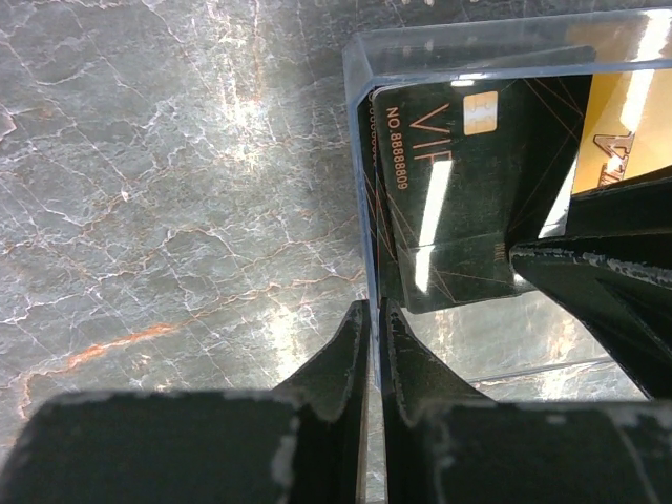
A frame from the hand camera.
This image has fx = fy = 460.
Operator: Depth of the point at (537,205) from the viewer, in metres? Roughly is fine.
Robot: The camera is 0.13 metres from the point at (537,205).
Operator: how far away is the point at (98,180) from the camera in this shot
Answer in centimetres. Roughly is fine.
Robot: Approximately 17 centimetres.
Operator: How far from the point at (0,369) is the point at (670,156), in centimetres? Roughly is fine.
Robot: Roughly 29 centimetres.
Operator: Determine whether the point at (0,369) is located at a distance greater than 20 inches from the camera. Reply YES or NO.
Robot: NO
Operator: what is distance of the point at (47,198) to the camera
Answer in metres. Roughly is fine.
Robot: Roughly 0.17 metres.
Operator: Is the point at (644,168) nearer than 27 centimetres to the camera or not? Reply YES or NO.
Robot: YES
